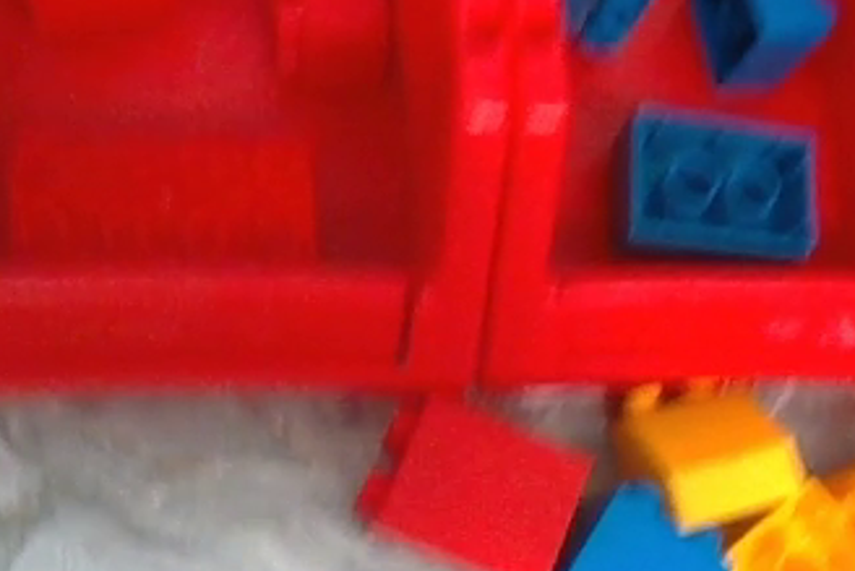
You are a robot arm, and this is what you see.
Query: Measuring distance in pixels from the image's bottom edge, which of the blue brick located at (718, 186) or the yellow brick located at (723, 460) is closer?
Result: the yellow brick
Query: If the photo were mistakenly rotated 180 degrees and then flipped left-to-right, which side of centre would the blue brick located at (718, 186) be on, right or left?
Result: right
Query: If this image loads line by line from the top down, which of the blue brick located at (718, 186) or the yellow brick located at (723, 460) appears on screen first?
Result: the blue brick
